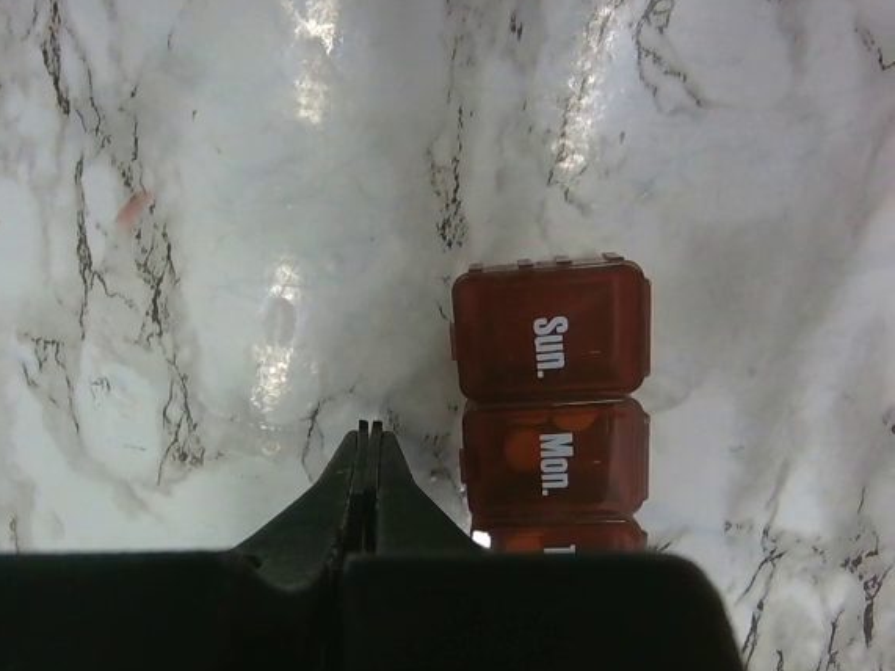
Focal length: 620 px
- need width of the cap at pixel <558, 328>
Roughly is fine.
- 3 cm or so.
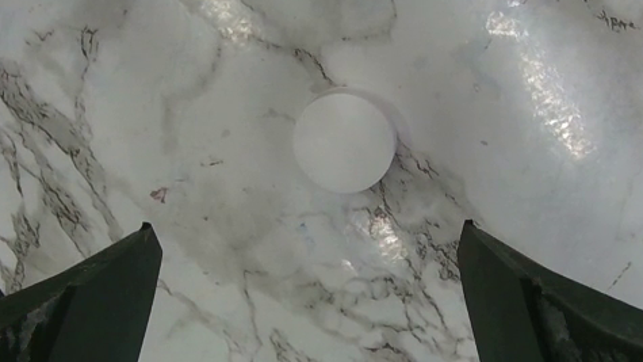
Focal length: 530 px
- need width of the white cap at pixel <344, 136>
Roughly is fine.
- 4 cm or so.
